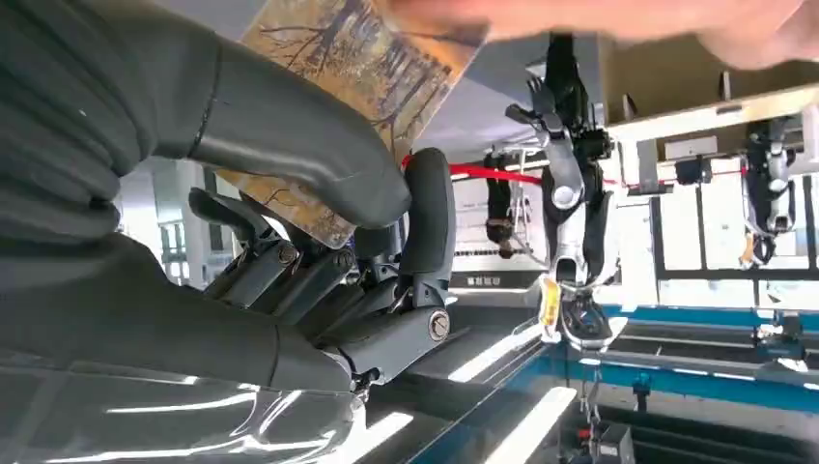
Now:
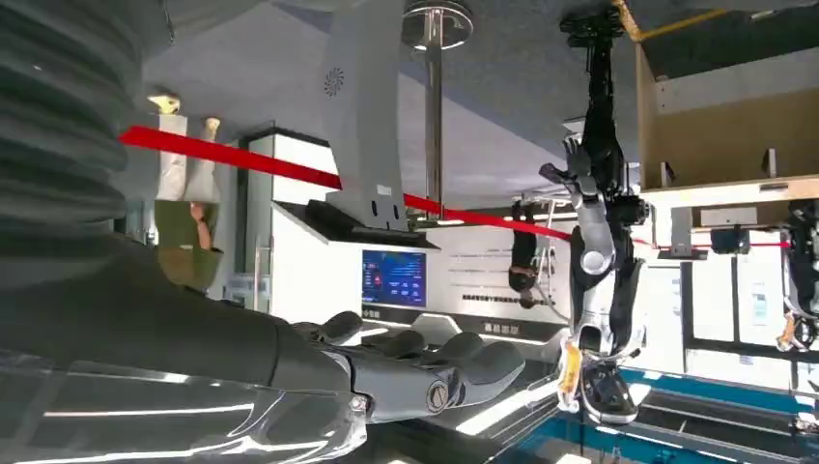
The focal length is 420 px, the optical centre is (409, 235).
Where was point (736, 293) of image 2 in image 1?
[702, 223]
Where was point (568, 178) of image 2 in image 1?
[534, 117]
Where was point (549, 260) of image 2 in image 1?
[524, 209]
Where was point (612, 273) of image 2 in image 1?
[582, 205]
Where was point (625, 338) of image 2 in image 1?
[598, 267]
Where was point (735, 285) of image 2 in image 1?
[700, 216]
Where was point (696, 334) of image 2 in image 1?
[667, 267]
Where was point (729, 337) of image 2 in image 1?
[697, 266]
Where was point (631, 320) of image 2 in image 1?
[603, 250]
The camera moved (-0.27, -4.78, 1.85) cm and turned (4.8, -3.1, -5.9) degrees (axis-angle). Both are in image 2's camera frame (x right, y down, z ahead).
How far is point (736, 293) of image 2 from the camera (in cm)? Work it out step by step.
Match in image 1: (702, 223)
Lens distortion: small
With the camera's turn undone = (702, 223) rotated by (-4.8, 3.1, 5.9) degrees = (736, 291)
Disparity in y = 291 - 293 = -2 px, too small to triangulate
Estimated depth ≈ 669.5 cm
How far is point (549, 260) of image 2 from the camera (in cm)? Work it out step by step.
Match in image 1: (524, 209)
Lens distortion: small
With the camera's turn undone = (524, 209) rotated by (-4.8, 3.1, 5.9) degrees = (549, 257)
Disparity in y = 257 - 260 = -3 px, too small to triangulate
Estimated depth ≈ 710.8 cm
